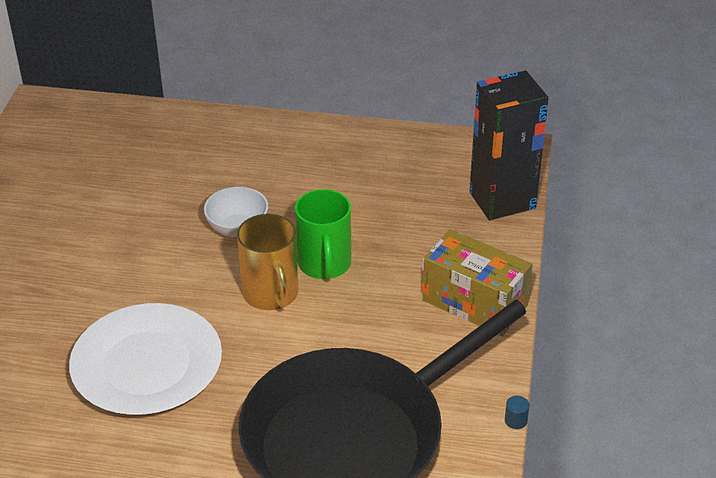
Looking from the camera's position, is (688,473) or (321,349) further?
(688,473)

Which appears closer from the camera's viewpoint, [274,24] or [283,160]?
[283,160]

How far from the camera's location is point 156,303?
1.718 meters

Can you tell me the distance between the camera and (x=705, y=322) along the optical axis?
302.4cm

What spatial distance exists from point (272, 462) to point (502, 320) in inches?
13.27

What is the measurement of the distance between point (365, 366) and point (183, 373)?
0.767 feet

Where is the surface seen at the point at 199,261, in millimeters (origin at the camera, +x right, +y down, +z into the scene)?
(-221, 32, 1801)

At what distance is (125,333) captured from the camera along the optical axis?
1.689 m

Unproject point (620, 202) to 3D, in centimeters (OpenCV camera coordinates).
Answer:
(68.0, -9.4, 334.8)

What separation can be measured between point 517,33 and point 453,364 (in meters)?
2.506

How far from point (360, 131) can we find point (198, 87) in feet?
5.916

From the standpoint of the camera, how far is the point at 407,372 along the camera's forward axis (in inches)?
62.49

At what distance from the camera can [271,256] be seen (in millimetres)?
1665

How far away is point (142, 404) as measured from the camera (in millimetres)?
1591

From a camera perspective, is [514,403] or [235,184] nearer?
[514,403]

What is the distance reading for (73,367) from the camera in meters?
1.634

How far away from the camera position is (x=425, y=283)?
1716 millimetres

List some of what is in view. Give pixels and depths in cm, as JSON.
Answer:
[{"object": "pan", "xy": [351, 411], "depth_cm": 159.1}, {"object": "mug", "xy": [268, 269], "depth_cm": 167.9}]
